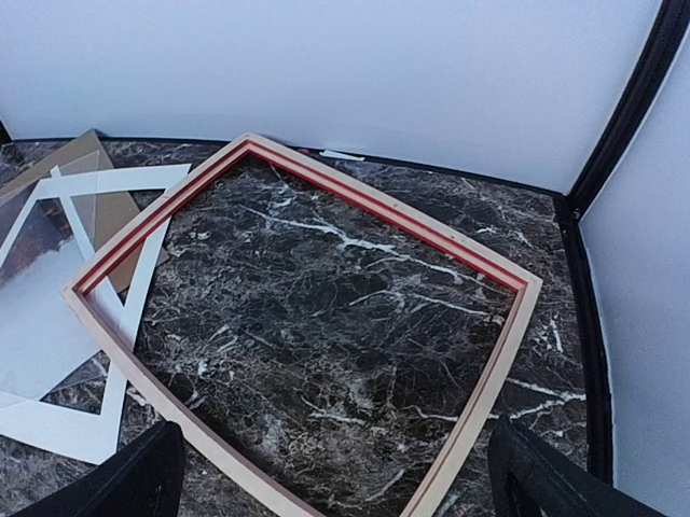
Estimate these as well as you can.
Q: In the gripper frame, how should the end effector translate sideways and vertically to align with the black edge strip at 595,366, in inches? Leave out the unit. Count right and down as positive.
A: [11.8, 6.8]
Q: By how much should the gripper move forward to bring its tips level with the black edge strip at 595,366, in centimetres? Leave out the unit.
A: 19.4
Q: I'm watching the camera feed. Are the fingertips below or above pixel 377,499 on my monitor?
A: above
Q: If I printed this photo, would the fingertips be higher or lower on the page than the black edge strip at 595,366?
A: lower
